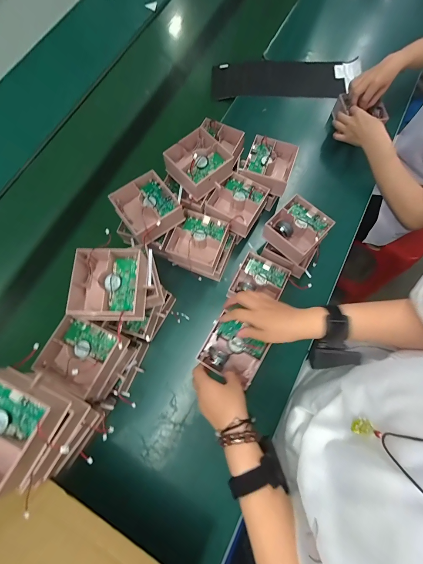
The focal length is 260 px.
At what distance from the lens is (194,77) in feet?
4.486

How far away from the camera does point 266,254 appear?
22.22 inches

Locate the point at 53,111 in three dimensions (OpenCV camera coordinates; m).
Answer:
(-0.474, -0.514, 0.783)

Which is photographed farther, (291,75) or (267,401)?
(291,75)

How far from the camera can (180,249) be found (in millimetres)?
544

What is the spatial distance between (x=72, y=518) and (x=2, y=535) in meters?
0.078

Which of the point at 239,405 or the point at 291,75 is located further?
the point at 291,75

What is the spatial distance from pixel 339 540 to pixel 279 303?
10.89 inches

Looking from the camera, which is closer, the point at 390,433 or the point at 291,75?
the point at 390,433

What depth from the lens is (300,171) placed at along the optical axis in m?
0.672

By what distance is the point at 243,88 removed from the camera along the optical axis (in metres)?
0.794

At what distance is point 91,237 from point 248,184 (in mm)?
671

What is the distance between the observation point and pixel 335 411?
1.049ft

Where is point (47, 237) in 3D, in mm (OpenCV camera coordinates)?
(-556, -151, 881)

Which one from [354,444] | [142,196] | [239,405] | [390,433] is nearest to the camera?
[390,433]

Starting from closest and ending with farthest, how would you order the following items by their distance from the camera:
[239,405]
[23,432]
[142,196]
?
[23,432], [239,405], [142,196]

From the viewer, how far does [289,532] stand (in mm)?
287

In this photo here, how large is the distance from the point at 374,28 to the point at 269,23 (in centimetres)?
51.2

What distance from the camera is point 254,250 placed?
616 millimetres

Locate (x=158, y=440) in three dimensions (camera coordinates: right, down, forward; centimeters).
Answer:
(-10.2, 30.5, 50.1)

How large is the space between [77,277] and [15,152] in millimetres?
661

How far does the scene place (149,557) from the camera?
0.357 m

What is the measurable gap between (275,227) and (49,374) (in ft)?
1.550
